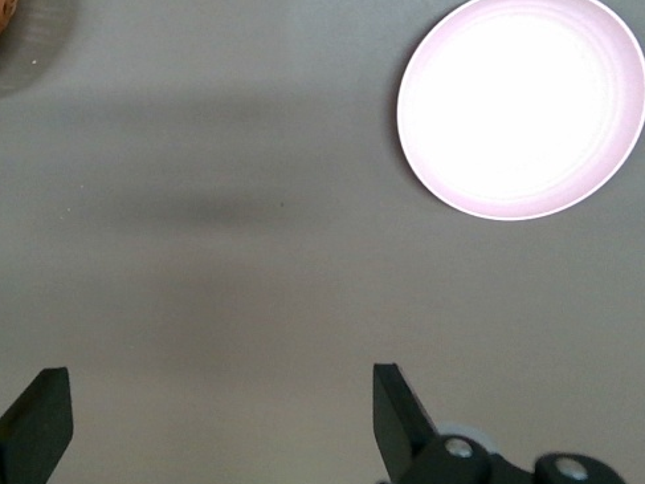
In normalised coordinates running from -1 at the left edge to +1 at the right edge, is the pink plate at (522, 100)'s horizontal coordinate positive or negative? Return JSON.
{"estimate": "positive"}
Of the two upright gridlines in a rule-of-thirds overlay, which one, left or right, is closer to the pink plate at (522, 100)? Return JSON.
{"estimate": "right"}
